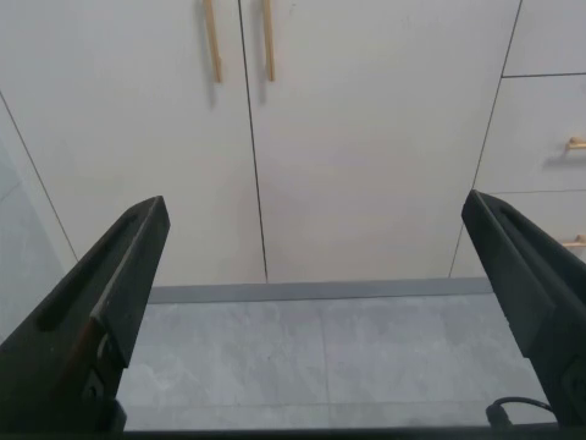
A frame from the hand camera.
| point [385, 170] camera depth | 0.73 meters |
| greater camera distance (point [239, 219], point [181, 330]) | Point [181, 330] |
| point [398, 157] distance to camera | 0.72 meters |
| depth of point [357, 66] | 0.62 meters |
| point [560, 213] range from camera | 0.81 meters |
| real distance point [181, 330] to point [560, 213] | 0.87 meters |
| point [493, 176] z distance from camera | 0.75 meters |
